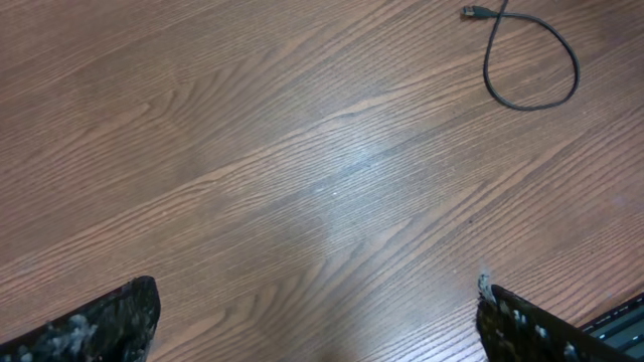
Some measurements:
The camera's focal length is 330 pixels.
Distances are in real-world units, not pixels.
The point at (x=549, y=254) and the point at (x=133, y=60) are 59.7 centimeters apart.
From where the picture was taken, the point at (x=232, y=329) is about 38.9 centimeters away.
The actual distance between the point at (x=232, y=329) and the point at (x=604, y=30) is close to 63.1 centimeters.
Looking through the camera, the point at (x=604, y=30) is about 44.8 centimeters away.
The picture puts the point at (x=253, y=257) at a depth of 40.1 centimeters.
